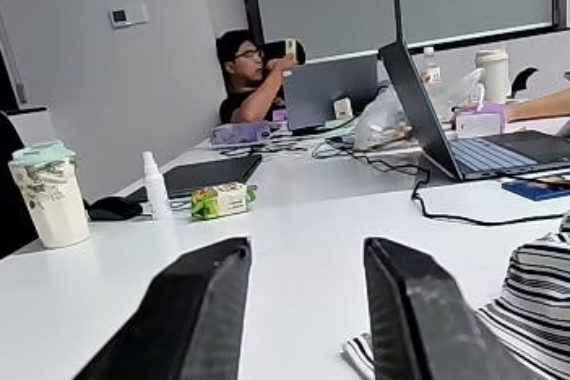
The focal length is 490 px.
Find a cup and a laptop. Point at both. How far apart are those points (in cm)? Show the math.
Cup: pixel (43, 169), depth ≈ 67.1 cm
Laptop: pixel (515, 153), depth ≈ 85.7 cm
Offset across the image ≈ 72.0 cm
Depth offset = 85.7 - 67.1 = 18.6 cm
Straight-line distance = √(offset across the image² + depth offset²) = √(72.0² + 18.6²) = 74.4 cm
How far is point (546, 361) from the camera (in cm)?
29.6
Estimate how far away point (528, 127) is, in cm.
114.1
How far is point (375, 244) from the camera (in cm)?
9.0
